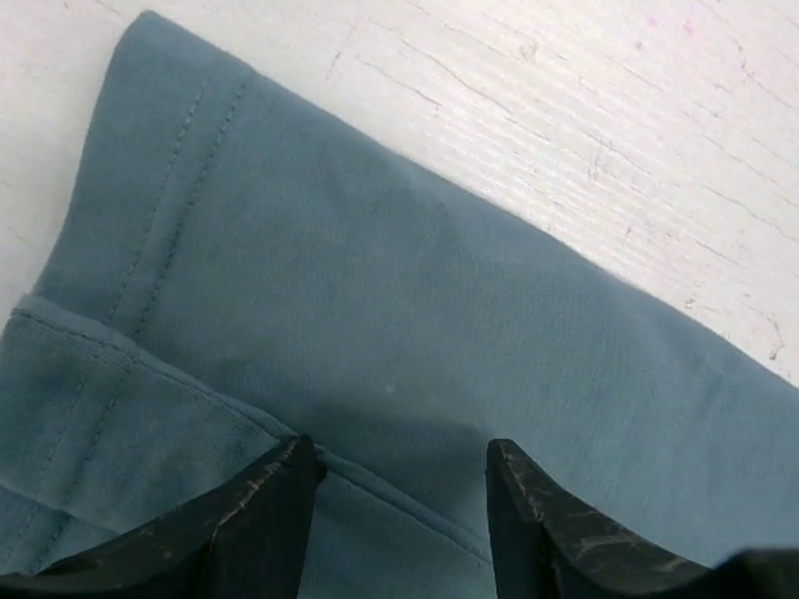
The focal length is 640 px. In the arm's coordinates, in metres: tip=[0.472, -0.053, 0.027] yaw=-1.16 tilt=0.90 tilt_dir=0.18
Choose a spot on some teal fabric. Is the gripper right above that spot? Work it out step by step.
Teal fabric: at (261, 277)
Spot straight below the gripper: (389, 447)
Offset right in the picture ~ -0.030 m
Offset up in the picture ~ 0.040 m
Picture right, in the arm's axes = (cos(yaw), sin(yaw)) = (cos(-1.16), sin(-1.16)) = (0.399, -0.917)
Picture up, in the arm's axes = (-sin(yaw), cos(yaw)) = (0.917, 0.399)
Move = offset right * picture right + offset up * picture up = -0.030 * (0.399, -0.917) + 0.040 * (0.917, 0.399) = (0.025, 0.043) m
New position = tip + move = (0.472, -0.053) + (0.025, 0.043) = (0.497, -0.010) m
Distance to move = sqrt(0.025**2 + 0.043**2) = 0.050 m
Lined up (within 0.02 m)? 0.050 >= 0.02, so no
